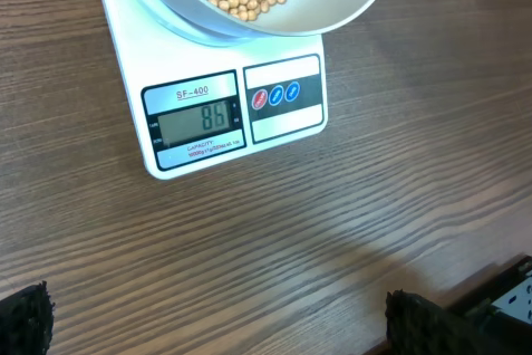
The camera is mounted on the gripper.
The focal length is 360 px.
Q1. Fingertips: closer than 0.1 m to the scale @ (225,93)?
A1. No.

